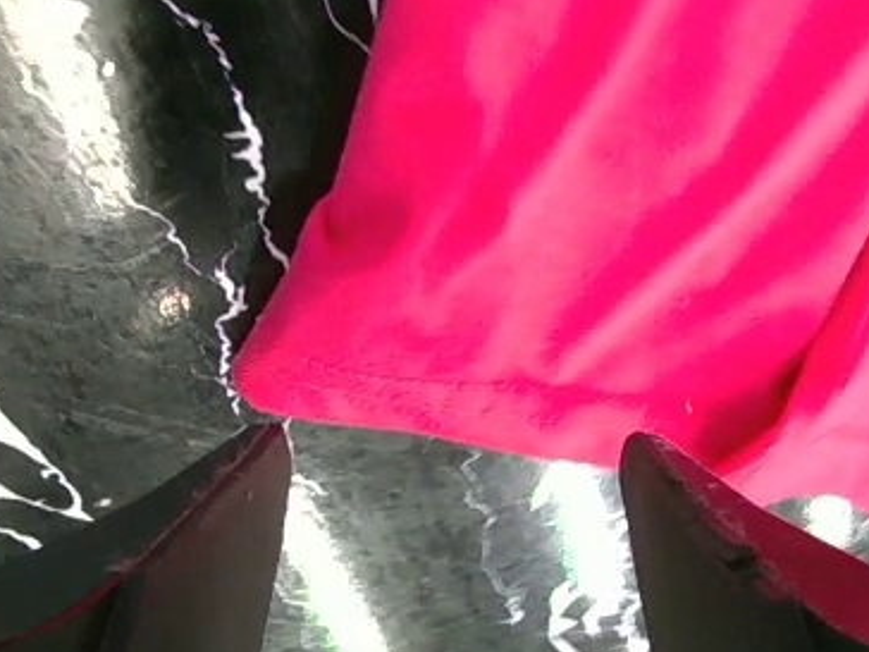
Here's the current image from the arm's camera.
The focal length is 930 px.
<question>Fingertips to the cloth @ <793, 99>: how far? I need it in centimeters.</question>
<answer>9.7 centimeters</answer>
